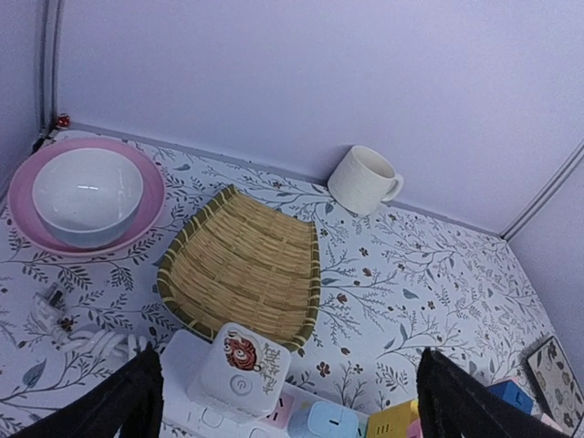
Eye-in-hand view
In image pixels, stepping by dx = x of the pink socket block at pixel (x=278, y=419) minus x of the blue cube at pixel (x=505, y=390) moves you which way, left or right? left
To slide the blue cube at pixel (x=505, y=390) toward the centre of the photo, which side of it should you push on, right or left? right
